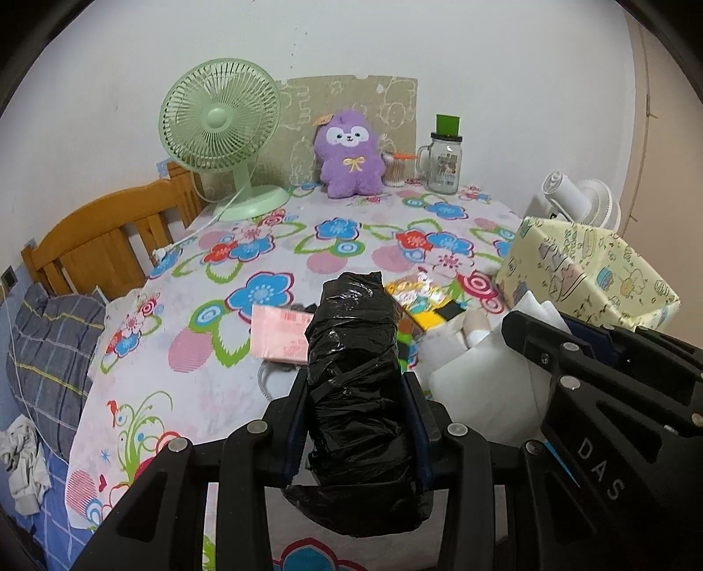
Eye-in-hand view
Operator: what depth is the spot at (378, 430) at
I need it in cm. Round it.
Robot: about 9 cm
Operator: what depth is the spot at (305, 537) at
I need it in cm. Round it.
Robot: about 12 cm
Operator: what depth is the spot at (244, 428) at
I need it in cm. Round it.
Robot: about 7 cm
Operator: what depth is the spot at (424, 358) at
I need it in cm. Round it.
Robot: about 22 cm
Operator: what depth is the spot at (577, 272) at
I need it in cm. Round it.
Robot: about 16 cm
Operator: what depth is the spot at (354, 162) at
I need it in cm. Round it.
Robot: about 50 cm
